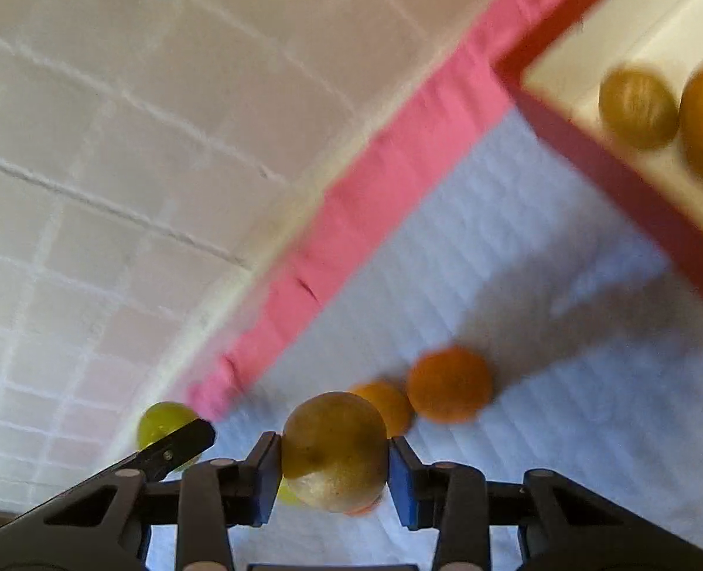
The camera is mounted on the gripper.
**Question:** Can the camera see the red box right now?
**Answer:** yes

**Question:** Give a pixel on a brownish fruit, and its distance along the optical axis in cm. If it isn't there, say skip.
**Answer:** column 638, row 109, 16.1 cm

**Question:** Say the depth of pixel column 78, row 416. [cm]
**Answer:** 39.3 cm

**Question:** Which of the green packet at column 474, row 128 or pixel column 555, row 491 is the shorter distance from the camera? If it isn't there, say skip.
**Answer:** skip

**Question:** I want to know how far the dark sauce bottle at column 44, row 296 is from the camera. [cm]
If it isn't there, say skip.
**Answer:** skip

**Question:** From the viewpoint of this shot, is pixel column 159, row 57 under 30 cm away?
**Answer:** yes

